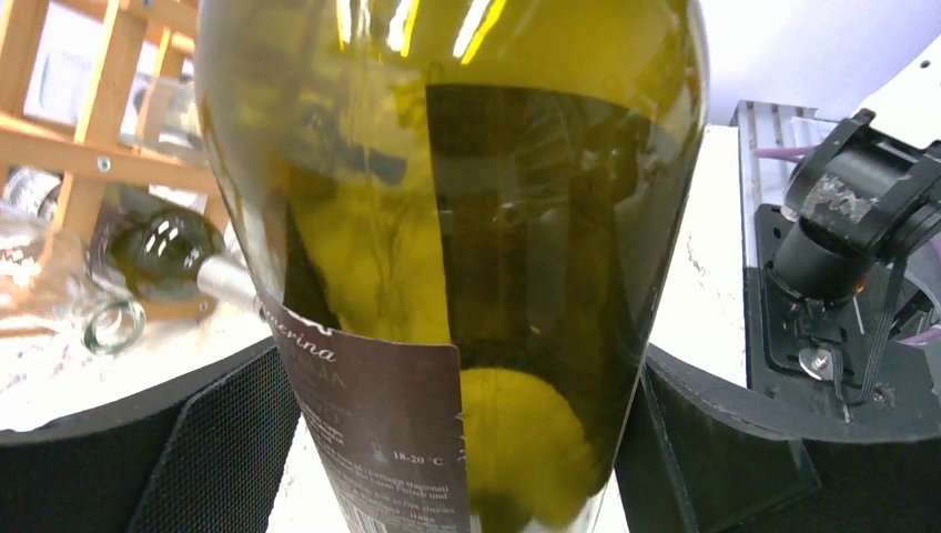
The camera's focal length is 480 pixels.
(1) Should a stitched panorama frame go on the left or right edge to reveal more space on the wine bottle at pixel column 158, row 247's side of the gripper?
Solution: Left.
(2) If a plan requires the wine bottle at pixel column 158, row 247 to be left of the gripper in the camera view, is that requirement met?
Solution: Yes.
